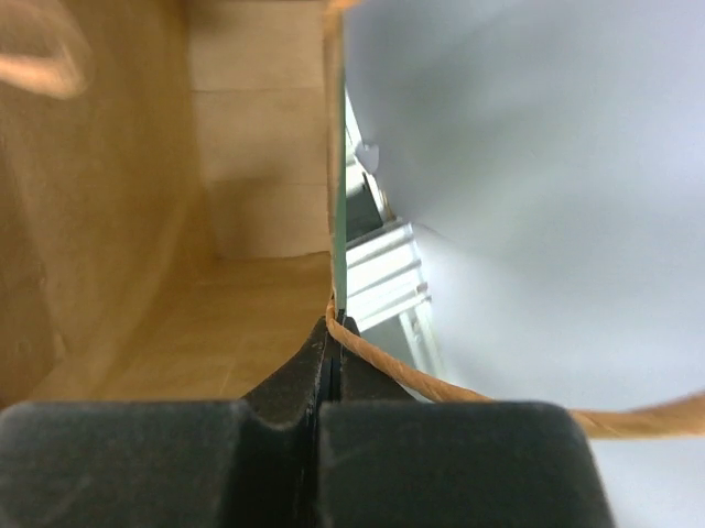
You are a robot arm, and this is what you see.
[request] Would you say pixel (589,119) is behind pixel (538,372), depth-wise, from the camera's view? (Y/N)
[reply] N
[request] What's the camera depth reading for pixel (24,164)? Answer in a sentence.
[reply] From the lens, pixel (24,164) is about 16.5 cm away.
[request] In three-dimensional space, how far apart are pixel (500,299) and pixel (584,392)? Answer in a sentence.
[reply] As the crow flies, pixel (500,299) to pixel (584,392) is 8.6 cm.
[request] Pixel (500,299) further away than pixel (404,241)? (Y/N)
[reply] N
